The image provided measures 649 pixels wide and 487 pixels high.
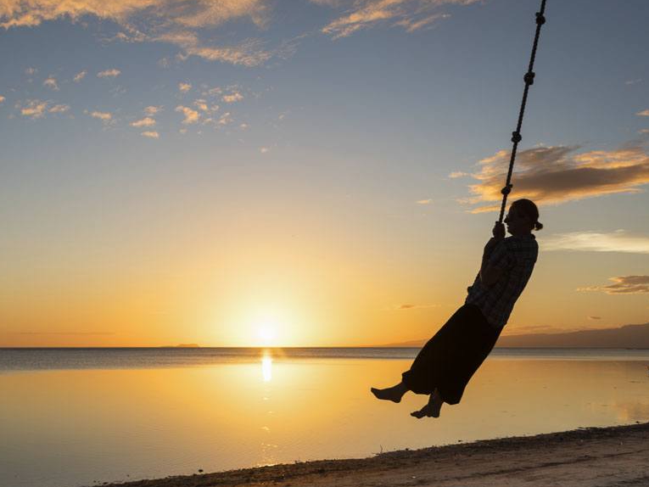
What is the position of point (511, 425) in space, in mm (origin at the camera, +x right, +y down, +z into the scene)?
(7892, 7788, 30855)

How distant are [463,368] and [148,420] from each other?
2973cm

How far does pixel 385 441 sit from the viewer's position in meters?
26.1

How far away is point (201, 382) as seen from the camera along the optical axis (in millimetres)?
65032

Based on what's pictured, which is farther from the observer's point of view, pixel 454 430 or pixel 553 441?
pixel 454 430

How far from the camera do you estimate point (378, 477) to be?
14.4 meters

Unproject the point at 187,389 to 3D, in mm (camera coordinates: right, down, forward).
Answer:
(-10682, 11418, 54107)

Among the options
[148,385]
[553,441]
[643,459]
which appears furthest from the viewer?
[148,385]

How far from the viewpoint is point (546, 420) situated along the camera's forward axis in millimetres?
33041

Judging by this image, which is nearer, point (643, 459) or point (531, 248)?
point (531, 248)

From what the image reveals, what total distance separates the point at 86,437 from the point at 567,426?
19866mm

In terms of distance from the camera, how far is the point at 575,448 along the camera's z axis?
1878 cm

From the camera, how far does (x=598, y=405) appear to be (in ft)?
134

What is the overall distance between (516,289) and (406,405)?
38.5 meters

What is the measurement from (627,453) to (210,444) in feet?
47.9

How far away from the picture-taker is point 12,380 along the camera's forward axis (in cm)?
6463

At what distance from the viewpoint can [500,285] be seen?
6310mm

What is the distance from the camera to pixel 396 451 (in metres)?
20.5

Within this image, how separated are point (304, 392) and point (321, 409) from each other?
13417 mm

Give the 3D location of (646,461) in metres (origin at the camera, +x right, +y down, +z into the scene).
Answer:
(6.80, 4.66, 15.61)

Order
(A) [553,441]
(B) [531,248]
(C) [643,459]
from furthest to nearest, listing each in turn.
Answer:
(A) [553,441]
(C) [643,459]
(B) [531,248]

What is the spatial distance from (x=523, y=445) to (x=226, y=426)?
15.2 m

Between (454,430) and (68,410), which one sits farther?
(68,410)
